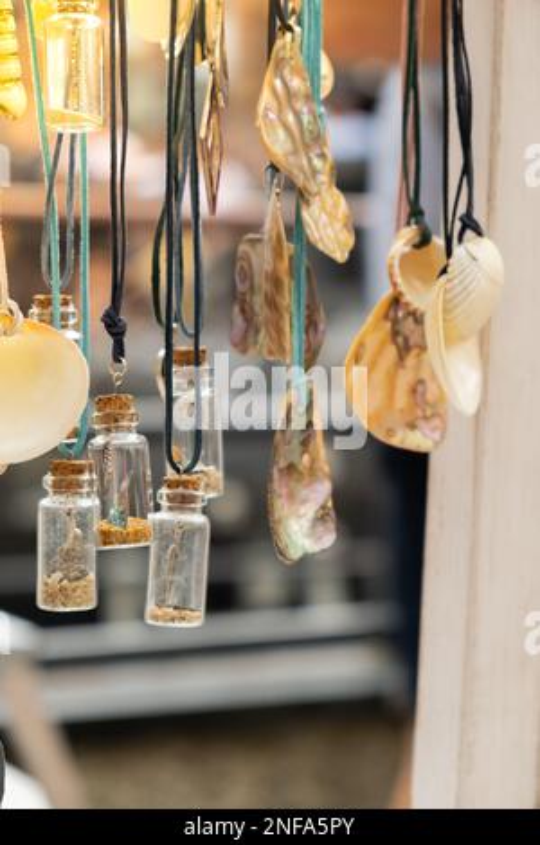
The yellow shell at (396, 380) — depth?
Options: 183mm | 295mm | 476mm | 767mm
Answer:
476mm
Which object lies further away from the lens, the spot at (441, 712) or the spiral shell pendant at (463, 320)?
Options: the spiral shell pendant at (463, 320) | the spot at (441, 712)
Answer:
the spot at (441, 712)
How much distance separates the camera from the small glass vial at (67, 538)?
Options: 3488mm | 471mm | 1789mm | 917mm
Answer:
471mm
